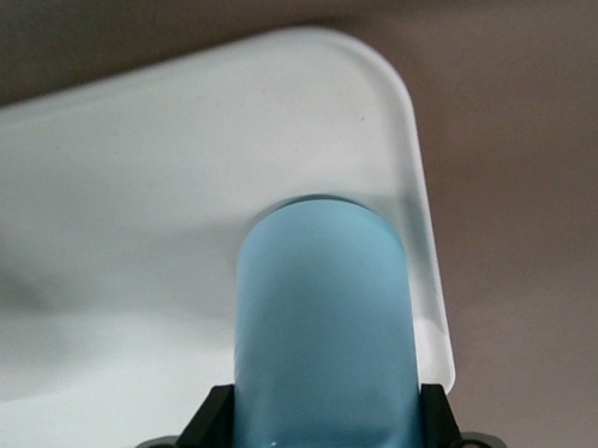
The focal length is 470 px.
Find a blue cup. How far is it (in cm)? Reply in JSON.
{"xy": [328, 440], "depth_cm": 12.0}
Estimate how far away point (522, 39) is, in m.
0.15
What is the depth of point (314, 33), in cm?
13.9
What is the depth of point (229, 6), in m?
0.13
